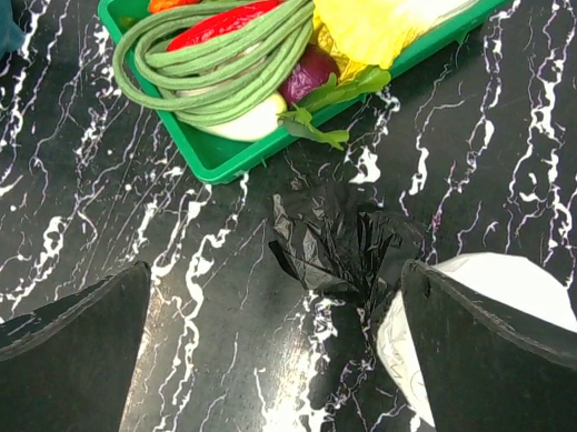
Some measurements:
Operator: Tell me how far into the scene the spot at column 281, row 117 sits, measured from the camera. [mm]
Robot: 404
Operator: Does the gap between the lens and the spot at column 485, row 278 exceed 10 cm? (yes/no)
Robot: yes
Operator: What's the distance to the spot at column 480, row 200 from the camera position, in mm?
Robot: 441
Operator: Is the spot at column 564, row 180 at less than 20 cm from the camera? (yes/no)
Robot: no
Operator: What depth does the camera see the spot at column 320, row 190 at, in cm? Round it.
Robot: 41
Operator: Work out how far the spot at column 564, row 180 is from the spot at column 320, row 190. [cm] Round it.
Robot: 25
